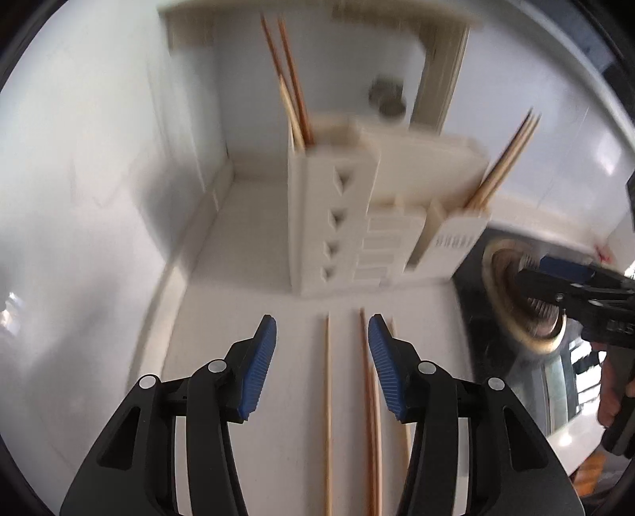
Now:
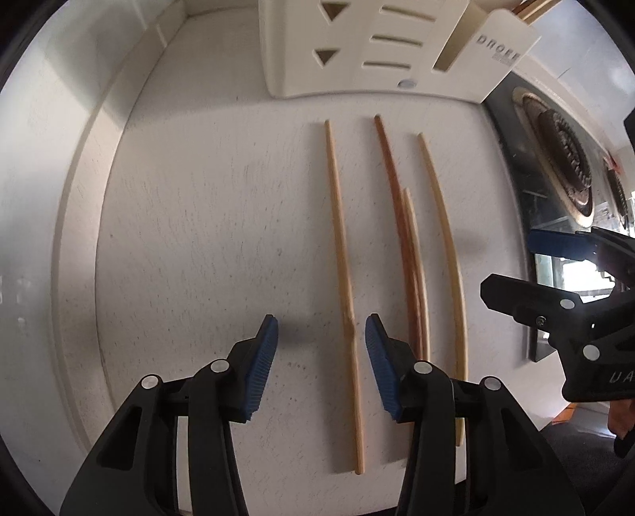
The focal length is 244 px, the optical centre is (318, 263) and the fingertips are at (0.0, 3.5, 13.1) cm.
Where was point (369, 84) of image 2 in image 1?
[358, 286]
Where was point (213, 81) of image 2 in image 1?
[254, 264]
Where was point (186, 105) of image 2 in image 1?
[234, 279]
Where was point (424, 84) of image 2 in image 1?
[399, 281]
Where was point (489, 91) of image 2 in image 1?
[454, 270]
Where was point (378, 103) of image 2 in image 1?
[364, 297]
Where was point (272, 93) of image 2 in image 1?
[293, 287]
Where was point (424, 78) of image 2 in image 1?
[397, 279]
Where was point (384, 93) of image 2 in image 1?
[370, 288]
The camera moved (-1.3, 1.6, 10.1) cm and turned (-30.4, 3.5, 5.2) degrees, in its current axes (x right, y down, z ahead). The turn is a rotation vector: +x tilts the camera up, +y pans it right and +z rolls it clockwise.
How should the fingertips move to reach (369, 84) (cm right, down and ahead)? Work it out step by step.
Same point in image 1: (358, 286)
Lens distortion: too large to triangulate
Depth by eye ~ 14.4 cm
Right of the camera ~ 3.8 cm
Down from the camera ~ -13.4 cm
Offset = (right, down, depth) - fingertips = (3.8, -13.4, 14.4) - (0.0, 3.5, 13.1) = (3.8, -16.9, 1.3) cm
Would closing now pinch that exact spot? no
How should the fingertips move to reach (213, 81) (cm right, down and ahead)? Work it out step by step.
Same point in image 1: (254, 264)
Lens distortion: too large to triangulate
Depth by eye ~ 14.8 cm
Right of the camera ~ -8.9 cm
Down from the camera ~ -15.4 cm
Offset = (right, down, depth) - fingertips = (-8.9, -15.4, 14.8) - (0.0, 3.5, 13.1) = (-8.9, -18.9, 1.7) cm
Would closing now pinch that exact spot? no
